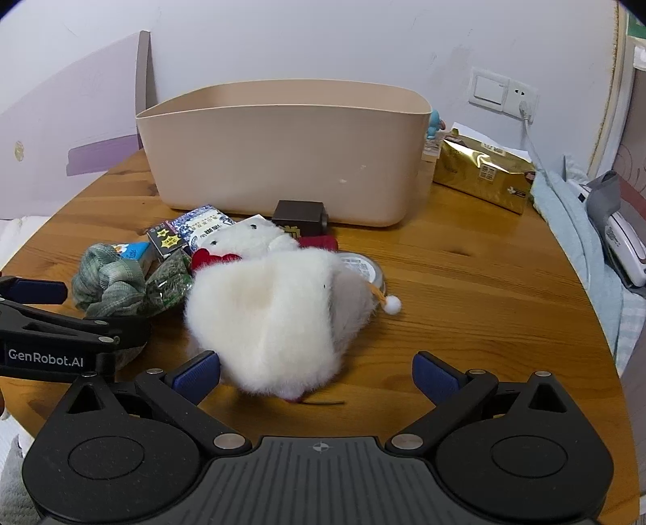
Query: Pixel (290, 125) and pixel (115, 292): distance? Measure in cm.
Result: 17.3cm
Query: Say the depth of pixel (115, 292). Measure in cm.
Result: 15.1cm
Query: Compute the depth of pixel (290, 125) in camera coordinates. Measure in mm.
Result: 210mm
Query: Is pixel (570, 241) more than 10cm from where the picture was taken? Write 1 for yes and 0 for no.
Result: 1
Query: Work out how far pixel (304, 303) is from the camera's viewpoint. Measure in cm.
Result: 15.0cm
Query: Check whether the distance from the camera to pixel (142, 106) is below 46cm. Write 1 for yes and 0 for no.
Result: 0
